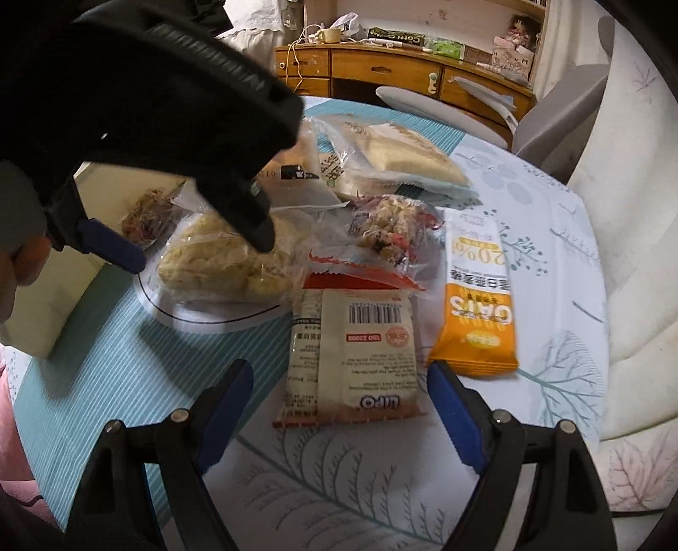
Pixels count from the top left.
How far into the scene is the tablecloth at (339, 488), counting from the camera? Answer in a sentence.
From the viewpoint of this photo, the tablecloth at (339, 488) is 9.8cm away.
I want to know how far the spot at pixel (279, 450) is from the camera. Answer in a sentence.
The z-distance from the camera to the spot at pixel (279, 450) is 10.8cm.
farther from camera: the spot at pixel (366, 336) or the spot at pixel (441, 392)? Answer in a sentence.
Between the spot at pixel (366, 336) and the spot at pixel (441, 392), the greater distance from the camera belongs to the spot at pixel (366, 336).
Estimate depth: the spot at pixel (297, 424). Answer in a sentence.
The z-distance from the camera to the spot at pixel (297, 424) is 10.3cm.
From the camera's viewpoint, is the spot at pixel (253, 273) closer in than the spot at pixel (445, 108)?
Yes
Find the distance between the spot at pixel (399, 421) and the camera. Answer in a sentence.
From the viewpoint of this photo, the spot at pixel (399, 421) is 11.6cm away.
